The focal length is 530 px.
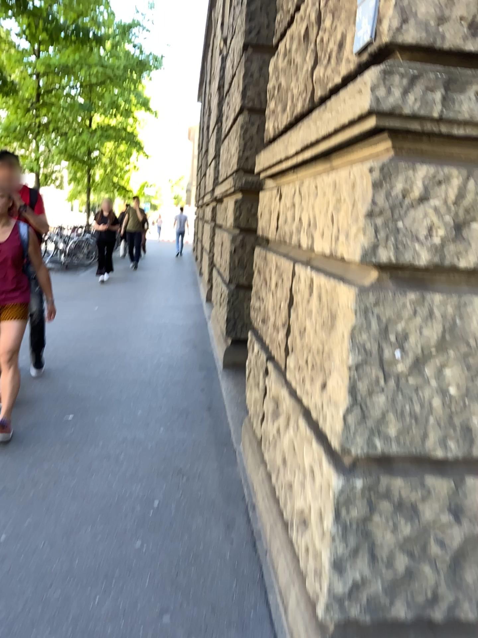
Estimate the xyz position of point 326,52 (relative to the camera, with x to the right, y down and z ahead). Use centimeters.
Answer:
(28, -86, 172)

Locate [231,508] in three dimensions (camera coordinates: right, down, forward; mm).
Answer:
(-42, 945, 2629)

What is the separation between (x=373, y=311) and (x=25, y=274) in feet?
8.98

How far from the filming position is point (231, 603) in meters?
1.97

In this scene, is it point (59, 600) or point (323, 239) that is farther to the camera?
point (59, 600)

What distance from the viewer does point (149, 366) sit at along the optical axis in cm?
494

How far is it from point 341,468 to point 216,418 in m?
2.39

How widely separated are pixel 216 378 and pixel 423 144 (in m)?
3.60

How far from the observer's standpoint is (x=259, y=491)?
2.52 m

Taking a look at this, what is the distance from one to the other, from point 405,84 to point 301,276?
813 mm

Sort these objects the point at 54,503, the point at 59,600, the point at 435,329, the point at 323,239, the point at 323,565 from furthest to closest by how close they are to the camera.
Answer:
the point at 54,503, the point at 59,600, the point at 323,239, the point at 323,565, the point at 435,329

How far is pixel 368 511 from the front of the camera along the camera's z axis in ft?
4.80

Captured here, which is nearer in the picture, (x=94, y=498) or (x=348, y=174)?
(x=348, y=174)

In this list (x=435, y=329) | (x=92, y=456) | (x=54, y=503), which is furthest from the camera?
(x=92, y=456)

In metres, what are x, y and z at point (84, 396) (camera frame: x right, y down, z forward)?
(-1.18, 0.60, 4.03)

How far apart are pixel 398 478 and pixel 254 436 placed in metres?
1.44

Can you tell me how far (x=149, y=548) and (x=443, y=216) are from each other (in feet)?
5.89

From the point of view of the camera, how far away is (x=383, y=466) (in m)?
1.48

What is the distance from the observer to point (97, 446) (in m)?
3.20

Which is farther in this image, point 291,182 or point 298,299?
point 291,182

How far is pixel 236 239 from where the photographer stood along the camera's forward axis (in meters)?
4.98

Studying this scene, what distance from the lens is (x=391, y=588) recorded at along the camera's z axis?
1514 millimetres

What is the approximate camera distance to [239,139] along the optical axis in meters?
4.83
